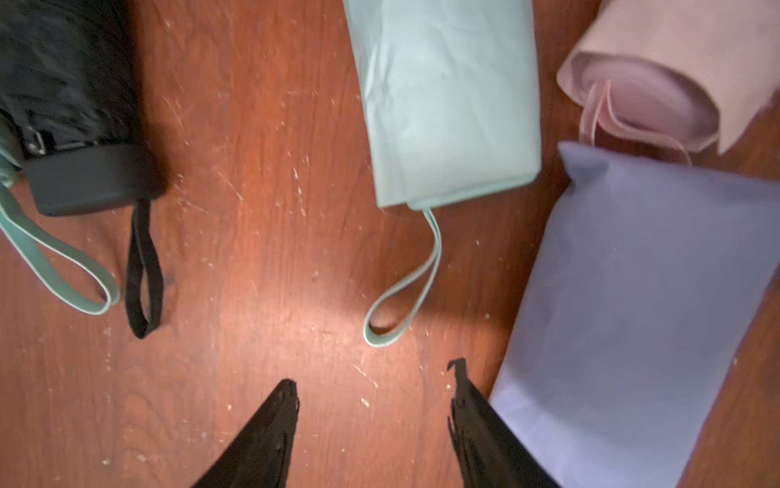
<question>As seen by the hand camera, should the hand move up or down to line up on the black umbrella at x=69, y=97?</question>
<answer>up</answer>
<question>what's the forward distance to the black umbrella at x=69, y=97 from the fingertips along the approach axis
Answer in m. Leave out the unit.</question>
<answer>0.067</answer>
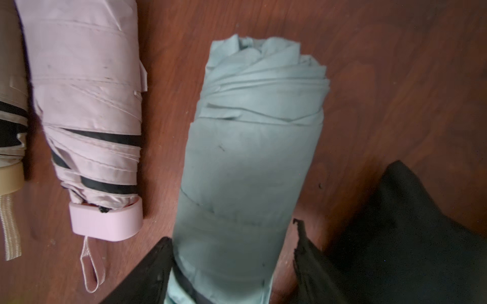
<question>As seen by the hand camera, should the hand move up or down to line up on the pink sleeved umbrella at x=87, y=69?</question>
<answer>up</answer>
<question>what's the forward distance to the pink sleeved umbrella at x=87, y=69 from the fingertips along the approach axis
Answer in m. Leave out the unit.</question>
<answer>0.043</answer>
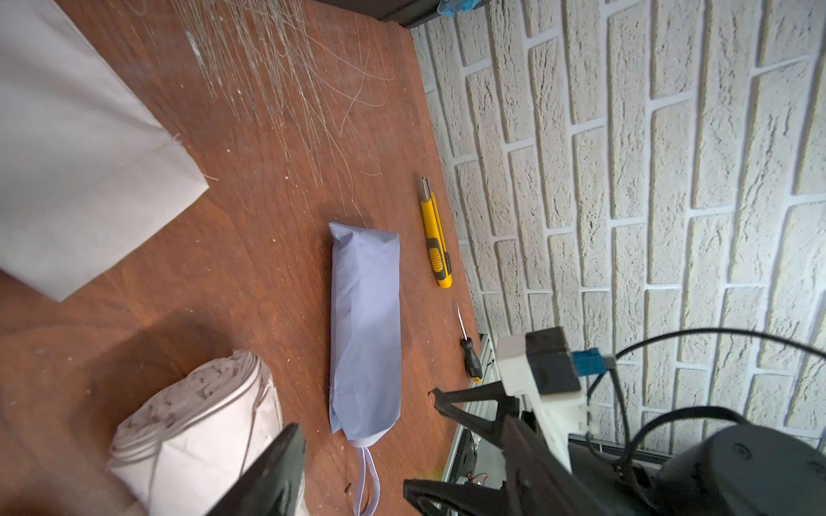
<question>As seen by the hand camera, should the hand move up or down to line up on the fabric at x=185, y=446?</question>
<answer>down</answer>
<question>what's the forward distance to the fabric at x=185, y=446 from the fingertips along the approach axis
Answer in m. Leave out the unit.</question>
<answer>0.012</answer>
